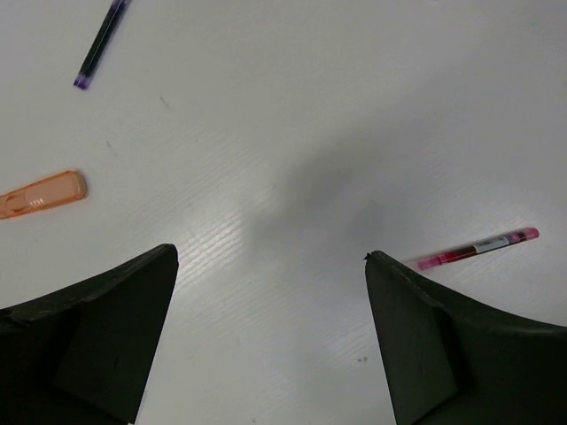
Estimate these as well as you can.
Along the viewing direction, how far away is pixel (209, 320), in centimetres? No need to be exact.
32 centimetres

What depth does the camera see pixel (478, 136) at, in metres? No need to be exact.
0.31 metres

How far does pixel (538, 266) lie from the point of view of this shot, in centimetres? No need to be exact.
31 centimetres

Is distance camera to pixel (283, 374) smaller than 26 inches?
yes

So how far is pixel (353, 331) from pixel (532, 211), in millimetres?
194 millimetres

